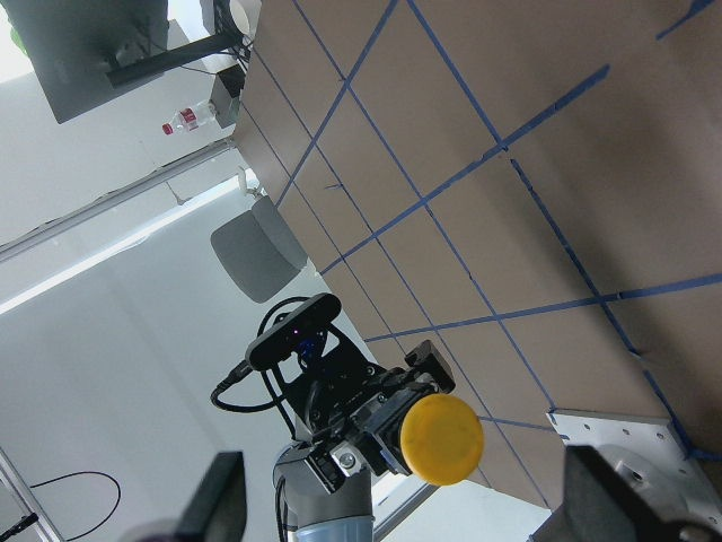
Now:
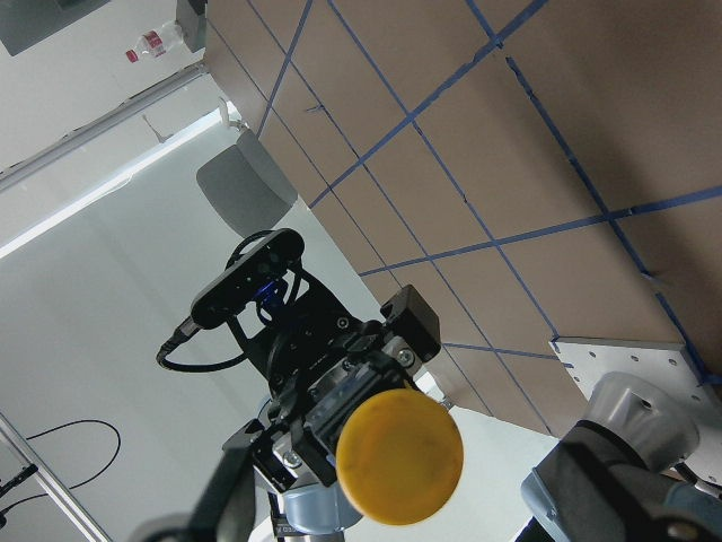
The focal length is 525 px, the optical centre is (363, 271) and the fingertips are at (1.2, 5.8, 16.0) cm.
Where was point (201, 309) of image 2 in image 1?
[256, 355]
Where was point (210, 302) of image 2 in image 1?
[263, 349]
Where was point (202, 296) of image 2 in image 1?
[258, 344]
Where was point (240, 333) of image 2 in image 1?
[281, 379]
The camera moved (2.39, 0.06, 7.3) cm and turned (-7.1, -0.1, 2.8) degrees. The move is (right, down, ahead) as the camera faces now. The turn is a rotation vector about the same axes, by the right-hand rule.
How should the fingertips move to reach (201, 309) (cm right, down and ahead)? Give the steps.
In image 1: (256, 355)
Lens distortion: small
With the camera's turn undone = (256, 355) rotated by (7.1, 0.1, -2.8) degrees = (261, 294)
Disparity in x = 261 - 201 = 60 px
Pixels from centre = 261 - 363 = -102 px
Depth = (focal length * move right - pixels from centre * move ahead) / disparity = (525 * 2.39 - (-102) * 7.3) / 60 = (1254.75 - (-744.6)) / 60 = 1999.35 / 60 = 33.3 cm
Right of the camera = (x - centre x) * depth / focal length = (201 - 363) * 33.3 / 525 = -10.3 cm
Down from the camera = (y - centre y) * depth / focal length = (309 - 271) * 33.3 / 525 = 2.4 cm
From the fingertips = (right, down, depth) - fingertips = (-10.3, 2.4, 33.3) - (1.2, 5.8, 16.0) = (-11.5, -3.4, 17.3) cm
Between the fingers? no
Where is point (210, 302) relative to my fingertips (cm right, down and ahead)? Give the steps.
In image 1: (263, 349)
Lens distortion: small
With the camera's turn undone = (263, 349) rotated by (7.1, 0.1, -2.8) degrees = (267, 288)
Disparity in x = 267 - 210 = 57 px
Pixels from centre = 267 - 363 = -96 px
Depth = (focal length * move right - pixels from centre * move ahead) / disparity = (525 * 2.39 - (-96) * 7.3) / 57 = (1254.75 - (-700.8)) / 57 = 1955.55 / 57 = 34.3 cm
Right of the camera = (x - centre x) * depth / focal length = (210 - 363) * 34.3 / 525 = -10.0 cm
Down from the camera = (y - centre y) * depth / focal length = (302 - 271) * 34.3 / 525 = 2.0 cm
From the fingertips = (right, down, depth) - fingertips = (-10.0, 2.0, 34.3) - (1.2, 5.8, 16.0) = (-11.2, -3.8, 18.3) cm
Between the fingers? no
